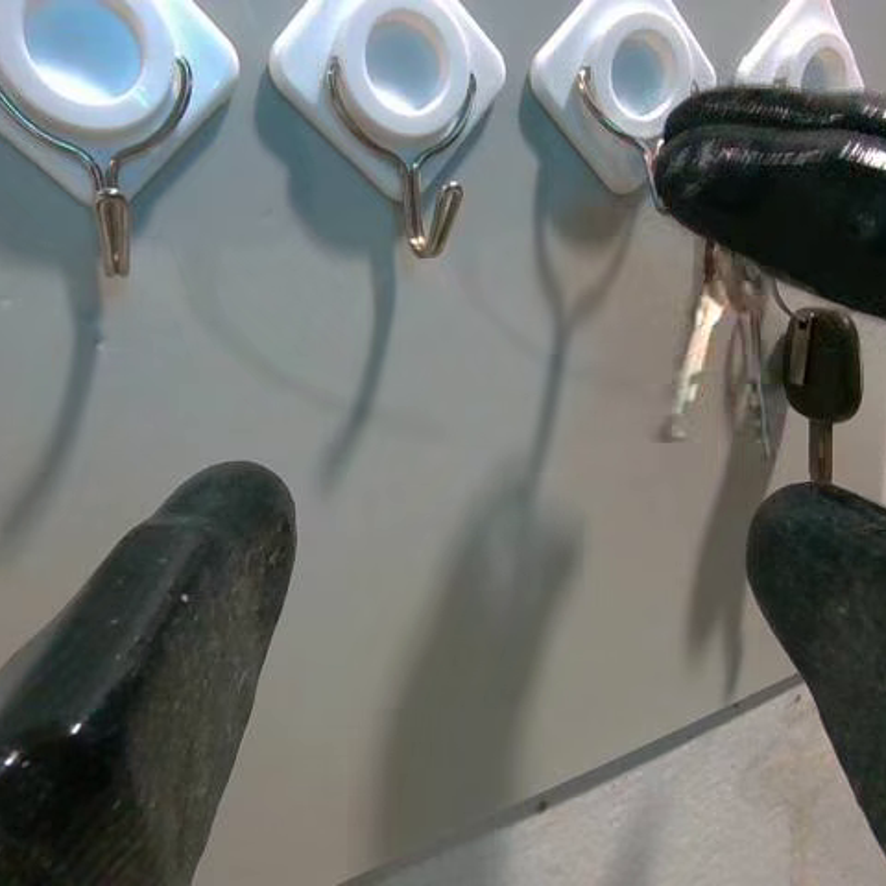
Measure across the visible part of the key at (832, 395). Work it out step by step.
Physical span ≈ 2.1 cm
Opposite edges: (787, 395), (861, 395)
Span in the image = 861 − 787 = 74 px
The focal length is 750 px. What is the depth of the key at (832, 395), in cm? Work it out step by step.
Depth = focal length × physical span / span in the image = 750 × 2.1 / 74 = 21.3 cm
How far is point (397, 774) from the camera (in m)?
0.199
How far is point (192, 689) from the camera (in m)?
0.068
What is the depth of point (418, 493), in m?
0.185
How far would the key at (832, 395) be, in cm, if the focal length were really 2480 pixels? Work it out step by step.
Depth = focal length × physical span / span in the image = 2480 × 2.1 / 74 = 70.4 cm
